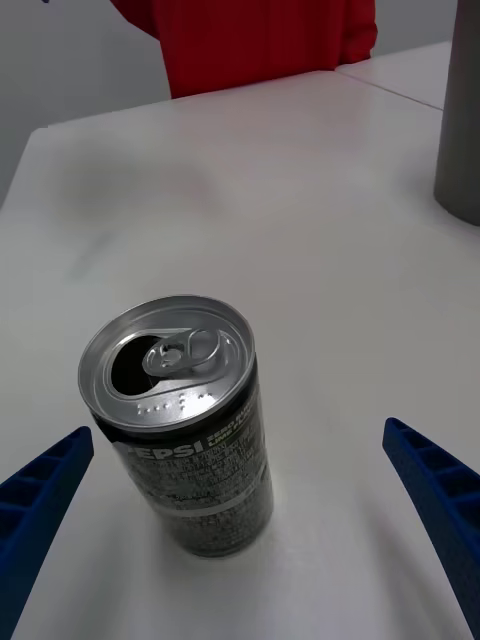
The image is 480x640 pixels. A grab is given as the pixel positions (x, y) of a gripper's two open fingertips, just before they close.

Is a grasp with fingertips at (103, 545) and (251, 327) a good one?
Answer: Yes

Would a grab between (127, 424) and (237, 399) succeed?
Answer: No

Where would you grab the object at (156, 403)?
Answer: [[71, 449], [285, 377]]

